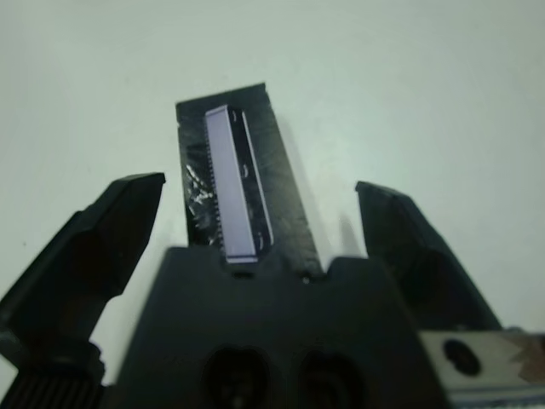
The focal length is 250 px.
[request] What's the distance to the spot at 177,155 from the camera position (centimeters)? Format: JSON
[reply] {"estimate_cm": 16.7}
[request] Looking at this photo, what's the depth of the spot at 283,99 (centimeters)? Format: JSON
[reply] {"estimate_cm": 17.5}
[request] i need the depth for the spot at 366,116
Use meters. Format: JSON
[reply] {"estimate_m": 0.163}
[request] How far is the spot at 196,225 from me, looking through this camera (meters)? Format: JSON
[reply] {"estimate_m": 0.119}
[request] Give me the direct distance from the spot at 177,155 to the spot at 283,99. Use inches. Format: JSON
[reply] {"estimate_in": 3.3}
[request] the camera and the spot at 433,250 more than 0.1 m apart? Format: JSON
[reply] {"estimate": false}
